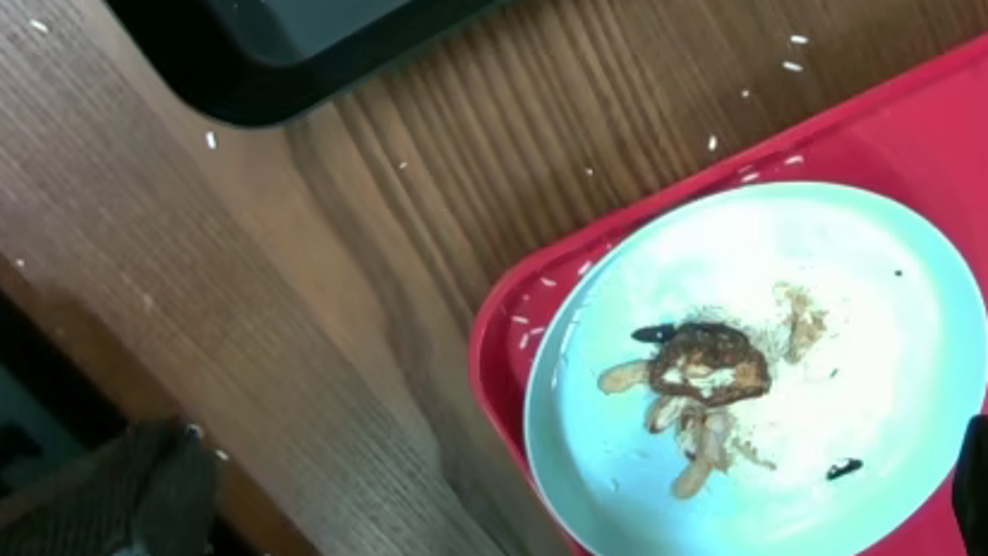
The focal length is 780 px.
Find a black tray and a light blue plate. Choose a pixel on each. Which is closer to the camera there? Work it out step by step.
Black tray: at (238, 68), depth ≈ 24.7 cm
Light blue plate: at (744, 538), depth ≈ 33.6 cm
Compare the depths: 24.7 < 33.6
Answer: black tray
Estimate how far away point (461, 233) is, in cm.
28.5
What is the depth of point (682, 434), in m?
0.314
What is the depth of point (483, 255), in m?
0.289
